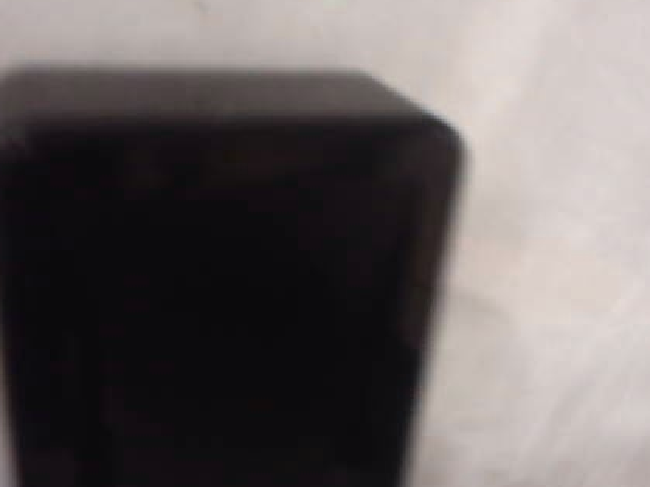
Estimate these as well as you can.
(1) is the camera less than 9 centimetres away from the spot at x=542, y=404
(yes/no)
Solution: no
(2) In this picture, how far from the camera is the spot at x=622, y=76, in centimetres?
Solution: That's 11.4 centimetres.
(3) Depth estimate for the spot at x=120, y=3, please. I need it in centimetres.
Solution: That's 8.5 centimetres.
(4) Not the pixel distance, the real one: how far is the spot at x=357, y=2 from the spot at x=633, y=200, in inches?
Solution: It's about 2.5 inches.
